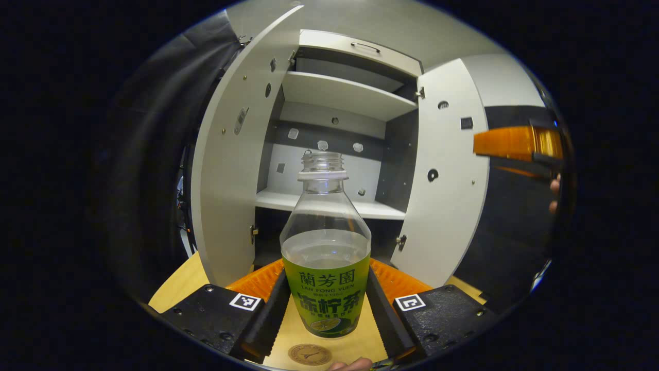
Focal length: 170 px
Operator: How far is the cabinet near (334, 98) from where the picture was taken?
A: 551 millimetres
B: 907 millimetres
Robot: A
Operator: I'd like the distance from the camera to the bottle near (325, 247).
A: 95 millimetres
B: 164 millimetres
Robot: A
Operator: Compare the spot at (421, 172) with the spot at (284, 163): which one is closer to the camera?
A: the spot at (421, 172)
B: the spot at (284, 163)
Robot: A
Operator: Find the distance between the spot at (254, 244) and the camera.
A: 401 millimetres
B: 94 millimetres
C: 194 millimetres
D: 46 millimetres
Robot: A
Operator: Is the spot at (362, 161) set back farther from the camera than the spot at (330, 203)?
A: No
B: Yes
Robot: B
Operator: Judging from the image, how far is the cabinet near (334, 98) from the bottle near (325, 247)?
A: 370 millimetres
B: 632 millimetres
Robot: B
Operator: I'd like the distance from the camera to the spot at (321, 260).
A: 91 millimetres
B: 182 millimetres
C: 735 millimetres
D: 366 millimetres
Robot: A
